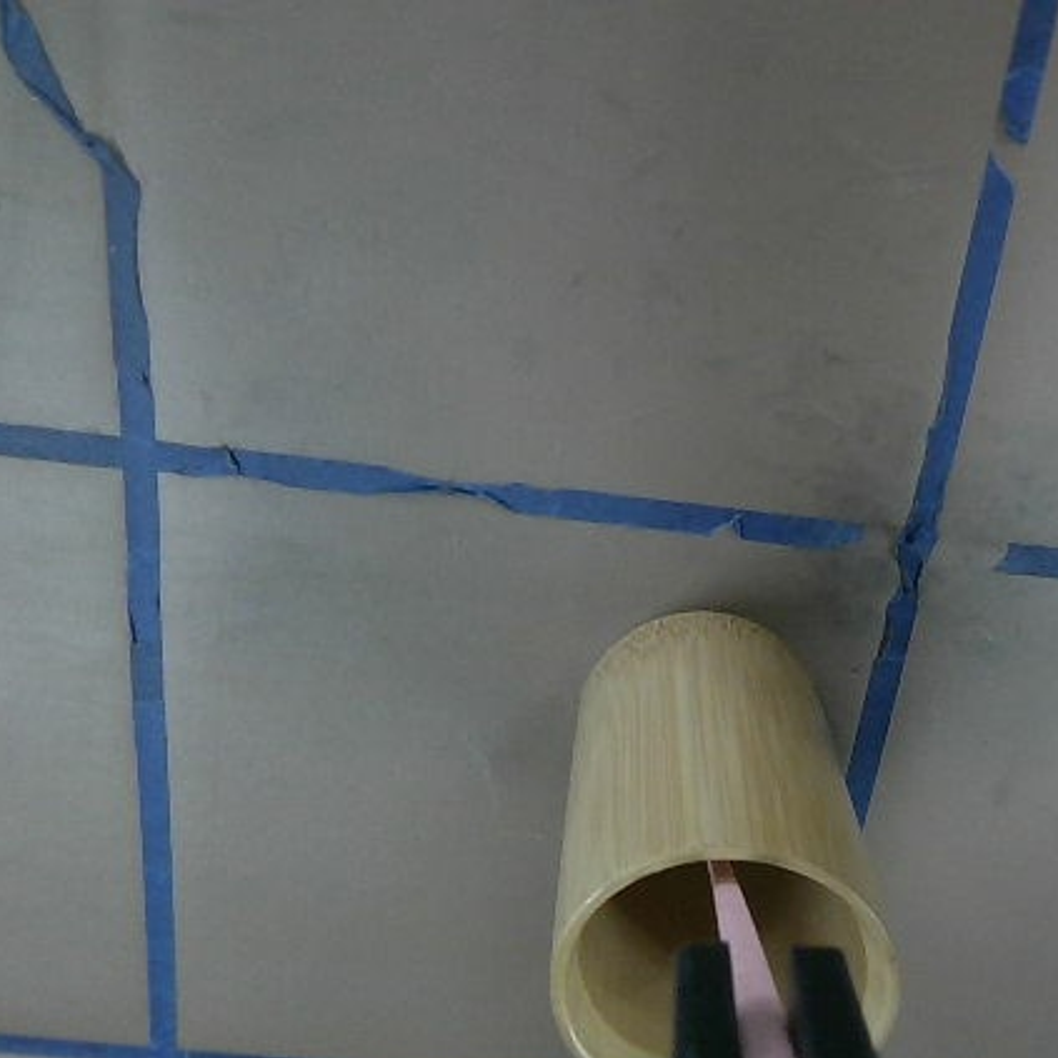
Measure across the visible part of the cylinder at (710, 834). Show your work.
True size ≈ 7.1 cm
Edge pixels: (564, 850), (853, 820)
Size in the image = √((853 − 564)² + (850 − 820)²) = 291 px
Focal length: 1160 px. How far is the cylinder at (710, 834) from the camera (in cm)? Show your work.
Depth = focal length × true size / size in the image = 1160 × 7.1 / 291 = 28.3 cm
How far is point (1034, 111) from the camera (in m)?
0.310
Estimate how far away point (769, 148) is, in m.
0.312
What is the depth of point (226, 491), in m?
0.346
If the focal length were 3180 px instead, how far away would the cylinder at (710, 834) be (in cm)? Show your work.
Depth = focal length × true size / size in the image = 3180 × 7.1 / 291 = 77.6 cm
